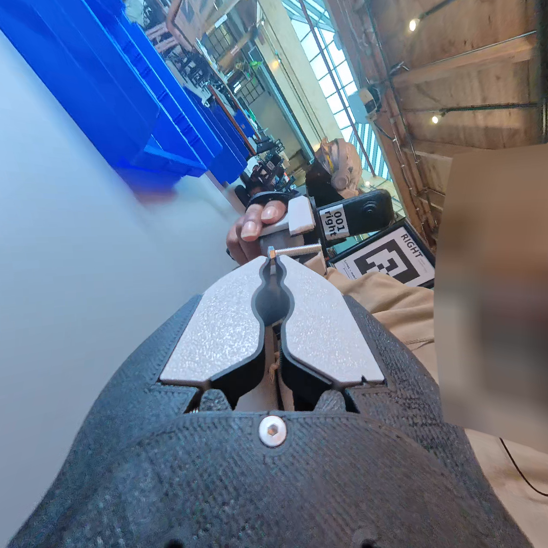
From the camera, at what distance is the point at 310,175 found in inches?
40.31

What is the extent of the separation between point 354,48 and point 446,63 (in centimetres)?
165.8

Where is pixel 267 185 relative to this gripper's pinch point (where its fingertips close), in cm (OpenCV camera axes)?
(-2.9, -39.4, 90.7)

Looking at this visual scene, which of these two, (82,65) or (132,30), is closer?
(82,65)

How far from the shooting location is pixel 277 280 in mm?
127

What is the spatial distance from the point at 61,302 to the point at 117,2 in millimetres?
536

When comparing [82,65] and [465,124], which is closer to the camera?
[82,65]

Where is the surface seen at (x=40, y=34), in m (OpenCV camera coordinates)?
(-0.255, -0.262, 0.252)

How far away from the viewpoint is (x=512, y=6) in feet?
7.183

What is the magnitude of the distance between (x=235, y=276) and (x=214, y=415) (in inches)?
2.49

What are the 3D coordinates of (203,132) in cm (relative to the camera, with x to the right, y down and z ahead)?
(-13.6, -27.4, 44.4)

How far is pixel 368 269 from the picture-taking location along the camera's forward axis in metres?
0.808

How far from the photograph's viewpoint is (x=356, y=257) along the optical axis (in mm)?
830

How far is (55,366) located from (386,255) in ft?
2.754

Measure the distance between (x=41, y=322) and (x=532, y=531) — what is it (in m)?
0.394

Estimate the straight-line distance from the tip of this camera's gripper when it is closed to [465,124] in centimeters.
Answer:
481.2

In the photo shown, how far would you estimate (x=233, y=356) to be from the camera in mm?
71

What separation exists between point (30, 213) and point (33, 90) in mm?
185

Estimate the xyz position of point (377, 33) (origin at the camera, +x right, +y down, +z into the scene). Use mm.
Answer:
(1661, -3845, 3681)

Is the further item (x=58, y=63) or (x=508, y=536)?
(x=58, y=63)

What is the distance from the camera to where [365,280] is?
1.437 feet

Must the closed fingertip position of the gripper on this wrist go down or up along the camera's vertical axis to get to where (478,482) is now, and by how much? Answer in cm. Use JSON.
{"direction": "down", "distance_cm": 5.1}

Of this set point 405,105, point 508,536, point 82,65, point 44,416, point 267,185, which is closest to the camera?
point 508,536

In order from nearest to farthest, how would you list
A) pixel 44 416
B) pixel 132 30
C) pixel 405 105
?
1. pixel 44 416
2. pixel 132 30
3. pixel 405 105

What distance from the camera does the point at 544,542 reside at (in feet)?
0.574

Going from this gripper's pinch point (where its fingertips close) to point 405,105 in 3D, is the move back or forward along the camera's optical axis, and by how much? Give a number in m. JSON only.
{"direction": "forward", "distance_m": 4.029}

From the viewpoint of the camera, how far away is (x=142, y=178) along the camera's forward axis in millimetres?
342
